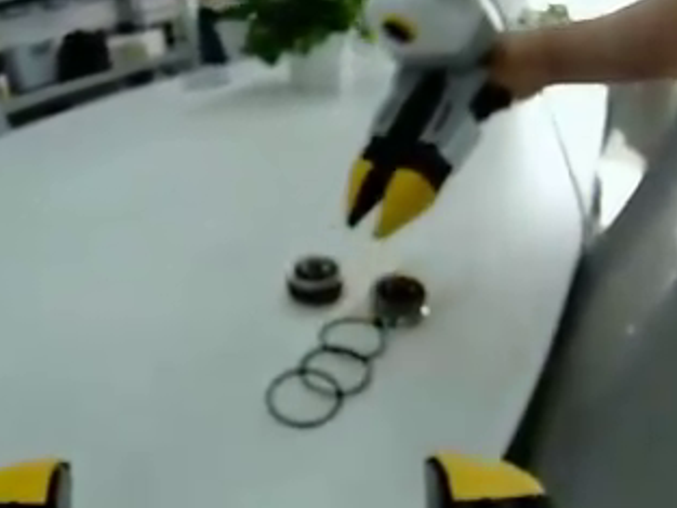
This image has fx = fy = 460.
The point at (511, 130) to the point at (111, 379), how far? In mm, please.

I'd say 690 millimeters.

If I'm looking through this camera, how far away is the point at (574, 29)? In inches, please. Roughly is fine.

About 12 inches.

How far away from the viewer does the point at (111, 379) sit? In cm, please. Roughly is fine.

Roughly 26 centimeters.

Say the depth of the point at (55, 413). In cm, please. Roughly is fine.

Close to 23 centimeters.

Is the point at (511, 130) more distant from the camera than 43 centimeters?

yes

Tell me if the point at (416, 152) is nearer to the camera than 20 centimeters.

no

